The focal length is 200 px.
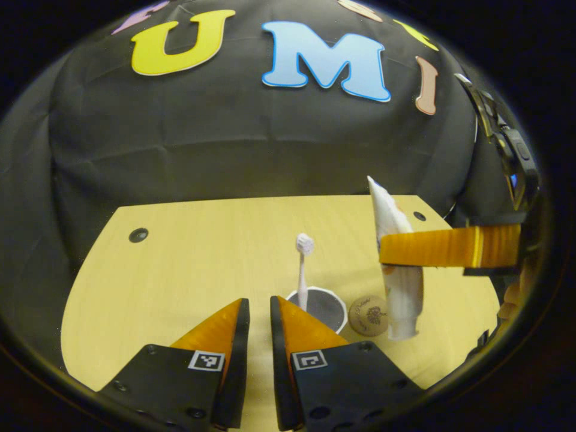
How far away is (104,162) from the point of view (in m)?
0.413

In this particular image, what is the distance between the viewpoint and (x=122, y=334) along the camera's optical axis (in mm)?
180

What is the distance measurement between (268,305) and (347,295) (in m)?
0.170

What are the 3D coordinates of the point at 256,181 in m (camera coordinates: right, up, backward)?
(-0.102, 0.131, -0.618)

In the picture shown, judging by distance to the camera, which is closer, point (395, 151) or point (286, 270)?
point (286, 270)

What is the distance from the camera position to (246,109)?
46.3 cm

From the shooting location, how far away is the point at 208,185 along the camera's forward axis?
58.6 cm

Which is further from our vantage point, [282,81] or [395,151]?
[395,151]

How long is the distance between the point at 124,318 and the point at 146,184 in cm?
51.2

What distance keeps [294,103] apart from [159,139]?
43.4cm

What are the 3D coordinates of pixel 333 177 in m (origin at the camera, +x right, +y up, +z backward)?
(0.167, 0.154, -0.665)

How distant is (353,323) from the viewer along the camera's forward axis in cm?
30.7

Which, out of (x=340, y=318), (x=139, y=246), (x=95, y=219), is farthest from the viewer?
(x=95, y=219)

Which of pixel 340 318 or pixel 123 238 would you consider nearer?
pixel 340 318

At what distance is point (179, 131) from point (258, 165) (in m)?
0.281

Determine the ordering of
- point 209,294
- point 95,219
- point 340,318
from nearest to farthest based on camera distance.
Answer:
point 340,318, point 209,294, point 95,219

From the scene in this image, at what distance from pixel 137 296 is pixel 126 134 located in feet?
1.823

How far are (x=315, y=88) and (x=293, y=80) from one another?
0.074m

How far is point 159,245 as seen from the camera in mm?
394

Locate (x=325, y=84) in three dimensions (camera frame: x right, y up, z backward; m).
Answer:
(0.139, 0.451, -0.442)

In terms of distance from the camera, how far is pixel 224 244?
43.9 cm

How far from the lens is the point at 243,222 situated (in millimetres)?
516

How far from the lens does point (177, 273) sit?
1.118 ft
